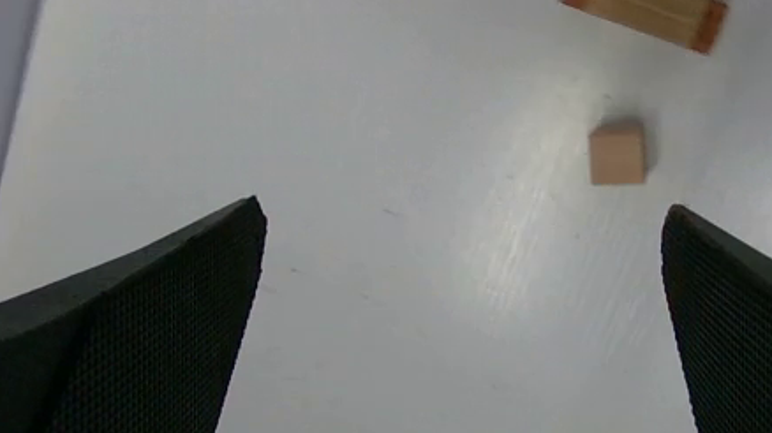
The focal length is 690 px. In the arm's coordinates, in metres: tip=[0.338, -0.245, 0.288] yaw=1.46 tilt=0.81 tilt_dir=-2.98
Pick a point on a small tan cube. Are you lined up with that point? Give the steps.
Small tan cube: pixel (616, 143)
Spot straight below the gripper: (610, 113)
Offset right in the image ≈ 0.007 m
Offset up in the image ≈ -0.014 m
Image right, in the arm's axes = (cos(yaw), sin(yaw)) = (cos(1.46), sin(1.46)) = (0.111, 0.994)
Image up, in the arm's axes = (-sin(yaw), cos(yaw)) = (-0.994, 0.111)
Move = offset right × image right + offset up × image up = 0.007 × (0.111, 0.994) + (-0.014) × (-0.994, 0.111) = (0.015, 0.005) m
Goal = tip + move = (0.338, -0.245) + (0.015, 0.005) = (0.353, -0.240) m
Length of the move = √(0.015² + 0.005²) = 0.016 m
Lined up (within 0.02 m)? 0.016 < 0.02, so yes
